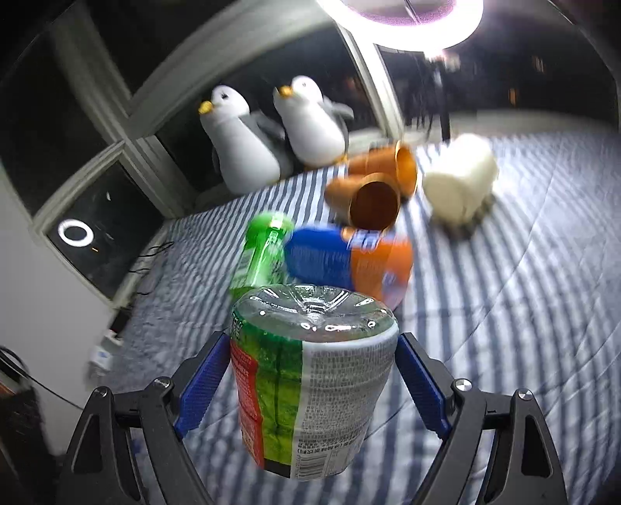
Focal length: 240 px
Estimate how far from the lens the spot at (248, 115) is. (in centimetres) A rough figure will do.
About 44 cm
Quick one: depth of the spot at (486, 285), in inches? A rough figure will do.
About 7 in
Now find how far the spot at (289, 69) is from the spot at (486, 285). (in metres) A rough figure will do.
About 0.59 m
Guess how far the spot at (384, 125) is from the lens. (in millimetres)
About 475 mm
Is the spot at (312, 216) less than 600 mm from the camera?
Yes
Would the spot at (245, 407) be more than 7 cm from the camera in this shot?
Yes
